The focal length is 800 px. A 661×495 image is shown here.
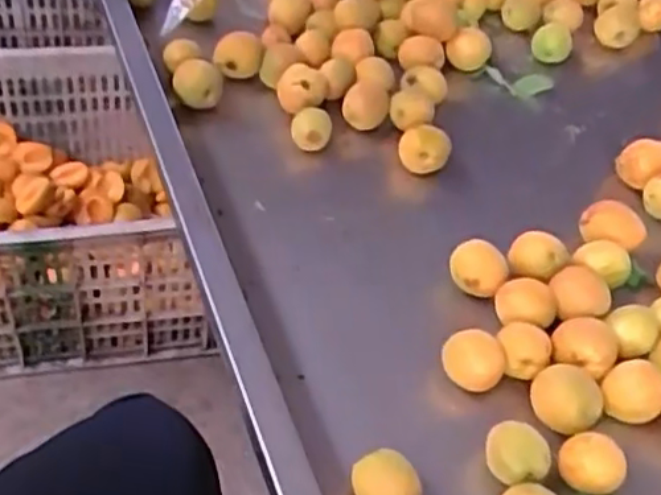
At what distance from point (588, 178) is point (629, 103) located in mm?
154

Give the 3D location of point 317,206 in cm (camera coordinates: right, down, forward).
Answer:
(-1.2, -3.8, 73.9)

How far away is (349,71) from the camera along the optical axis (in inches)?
32.92

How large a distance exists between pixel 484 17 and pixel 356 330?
1.548ft

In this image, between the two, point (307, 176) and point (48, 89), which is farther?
point (48, 89)

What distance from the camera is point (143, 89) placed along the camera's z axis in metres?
0.74

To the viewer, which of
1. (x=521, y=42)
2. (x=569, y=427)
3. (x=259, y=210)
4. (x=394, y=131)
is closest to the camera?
(x=569, y=427)

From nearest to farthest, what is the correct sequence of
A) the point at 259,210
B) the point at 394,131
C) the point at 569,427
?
1. the point at 569,427
2. the point at 259,210
3. the point at 394,131

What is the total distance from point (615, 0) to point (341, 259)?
0.55 meters

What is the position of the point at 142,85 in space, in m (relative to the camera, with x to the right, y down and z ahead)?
(-0.176, -0.152, 0.735)

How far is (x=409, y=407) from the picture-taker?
0.64m

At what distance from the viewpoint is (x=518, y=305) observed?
0.66 m

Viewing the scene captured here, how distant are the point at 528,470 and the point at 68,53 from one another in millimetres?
803

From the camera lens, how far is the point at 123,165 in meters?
1.12

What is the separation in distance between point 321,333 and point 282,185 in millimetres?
147

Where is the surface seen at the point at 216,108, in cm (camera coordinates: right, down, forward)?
(-11.5, -14.0, 79.7)

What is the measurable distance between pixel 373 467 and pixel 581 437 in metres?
0.15

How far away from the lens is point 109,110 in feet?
3.58

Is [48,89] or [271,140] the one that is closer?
[271,140]

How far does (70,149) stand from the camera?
1164 millimetres

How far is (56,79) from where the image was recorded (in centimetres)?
103.1

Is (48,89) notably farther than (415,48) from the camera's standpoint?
Yes

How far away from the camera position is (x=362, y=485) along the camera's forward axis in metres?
0.53
